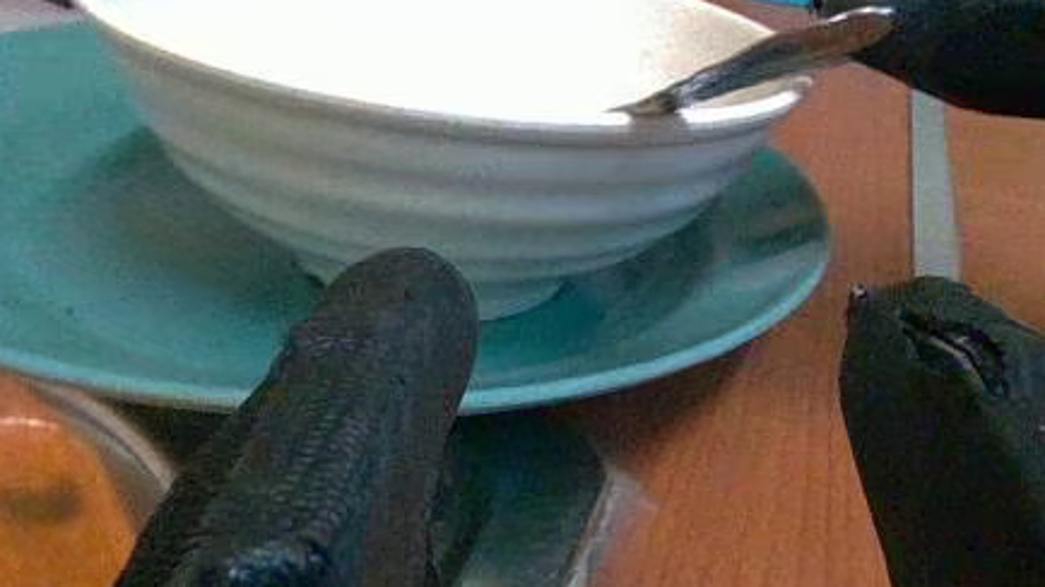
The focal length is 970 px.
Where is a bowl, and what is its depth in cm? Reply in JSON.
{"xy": [487, 78], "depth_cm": 28.8}
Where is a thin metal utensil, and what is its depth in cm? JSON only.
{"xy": [790, 54], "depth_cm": 15.2}
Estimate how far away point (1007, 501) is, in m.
0.067
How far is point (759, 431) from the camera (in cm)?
21.1
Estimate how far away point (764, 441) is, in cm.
20.9
